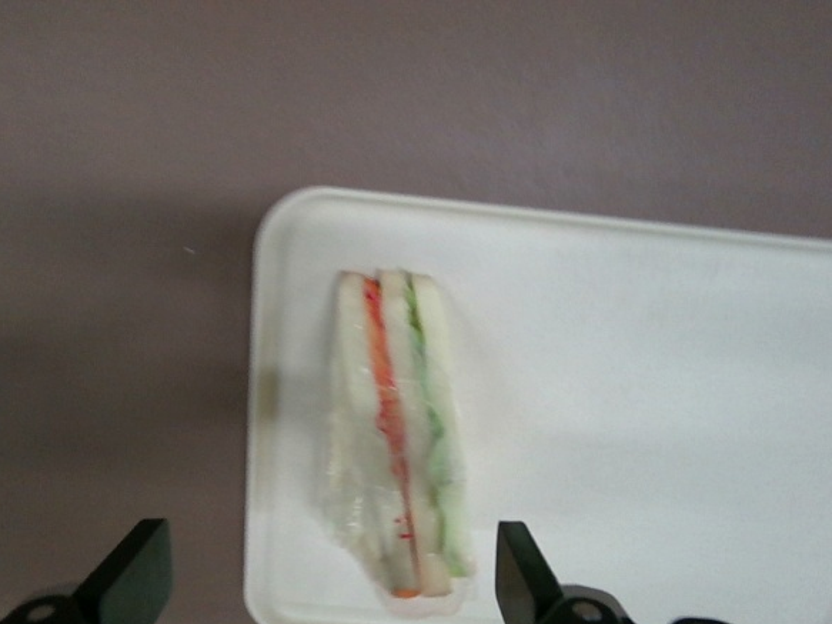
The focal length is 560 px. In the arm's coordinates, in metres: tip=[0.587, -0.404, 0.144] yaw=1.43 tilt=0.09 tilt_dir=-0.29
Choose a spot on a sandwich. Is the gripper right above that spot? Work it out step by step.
Sandwich: pixel (397, 429)
Going straight down, the gripper lands at: (352, 423)
Offset right in the picture: about 0.019 m
Offset up in the picture: about 0.000 m
Picture right, in the arm's axes = (cos(yaw), sin(yaw)) = (cos(1.43), sin(1.43)) = (0.140, 0.990)
Picture up, in the arm's axes = (-sin(yaw), cos(yaw)) = (-0.990, 0.140)
Move = offset right * picture right + offset up * picture up = 0.019 * (0.140, 0.990) + 0.000 * (-0.990, 0.140) = (0.003, 0.019) m
Goal = tip + move = (0.587, -0.404) + (0.003, 0.019) = (0.590, -0.385) m
Distance to move = sqrt(0.003^2 + 0.019^2) = 0.019 m
Lined up (within 0.02 m)? 0.019 < 0.02, so yes
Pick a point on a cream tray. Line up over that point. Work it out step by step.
Cream tray: pixel (632, 414)
Going straight down, the gripper lands at: (352, 423)
Offset right in the picture: about 0.150 m
Offset up in the picture: about -0.021 m
Picture right, in the arm's axes = (cos(yaw), sin(yaw)) = (cos(1.43), sin(1.43)) = (0.140, 0.990)
Picture up, in the arm's axes = (-sin(yaw), cos(yaw)) = (-0.990, 0.140)
Move = offset right * picture right + offset up * picture up = 0.150 * (0.140, 0.990) + (-0.021) * (-0.990, 0.140) = (0.042, 0.146) m
Goal = tip + move = (0.587, -0.404) + (0.042, 0.146) = (0.629, -0.258) m
Distance to move = sqrt(0.042^2 + 0.146^2) = 0.152 m
Lined up before the move (within 0.02 m)? 0.152 >= 0.02, so no
